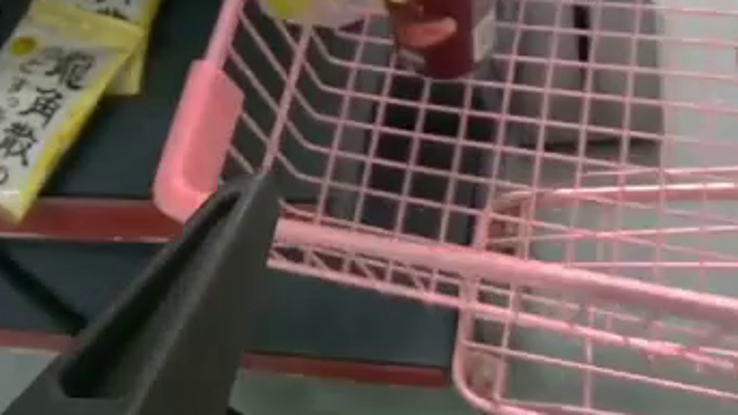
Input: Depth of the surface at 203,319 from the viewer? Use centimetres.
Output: approx. 9.3 centimetres
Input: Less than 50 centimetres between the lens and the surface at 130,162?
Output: no
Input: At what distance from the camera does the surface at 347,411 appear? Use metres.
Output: approx. 1.011 metres
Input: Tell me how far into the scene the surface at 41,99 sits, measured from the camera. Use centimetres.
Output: approx. 65.1 centimetres
